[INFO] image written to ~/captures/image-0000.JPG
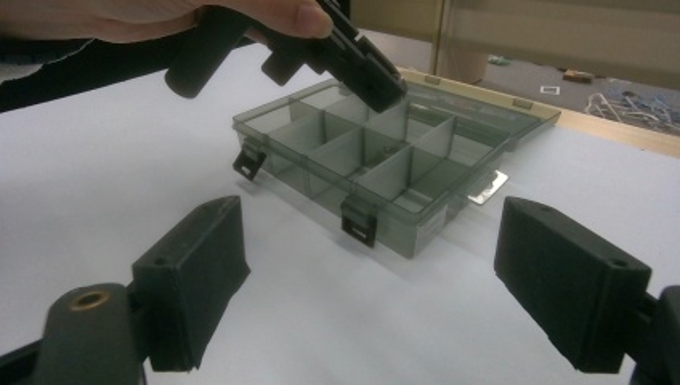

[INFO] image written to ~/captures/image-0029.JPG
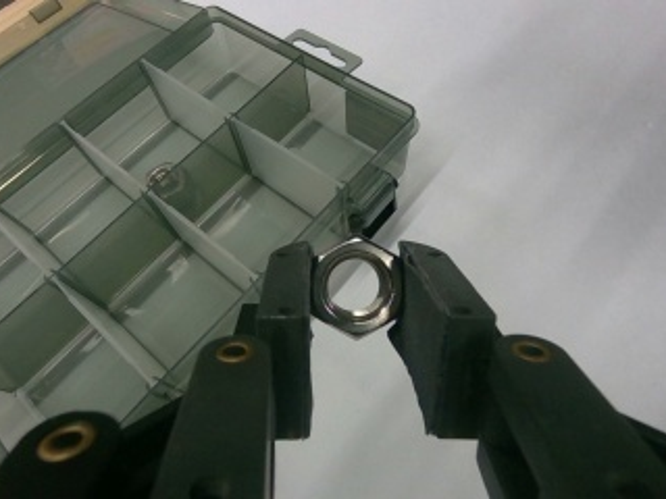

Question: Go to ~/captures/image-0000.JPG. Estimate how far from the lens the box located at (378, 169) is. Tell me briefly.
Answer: Around 243 mm.

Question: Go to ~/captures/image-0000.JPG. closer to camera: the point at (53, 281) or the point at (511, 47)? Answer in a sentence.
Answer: The point at (53, 281) is closest.

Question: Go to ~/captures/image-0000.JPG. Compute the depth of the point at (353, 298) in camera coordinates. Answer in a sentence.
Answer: I'd estimate 207 mm.

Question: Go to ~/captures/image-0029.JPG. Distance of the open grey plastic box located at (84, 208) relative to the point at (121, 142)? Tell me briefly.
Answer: About 41 mm, straight-line.

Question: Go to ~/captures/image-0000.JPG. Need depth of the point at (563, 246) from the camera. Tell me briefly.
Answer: Roughly 75 mm from the viewpoint.

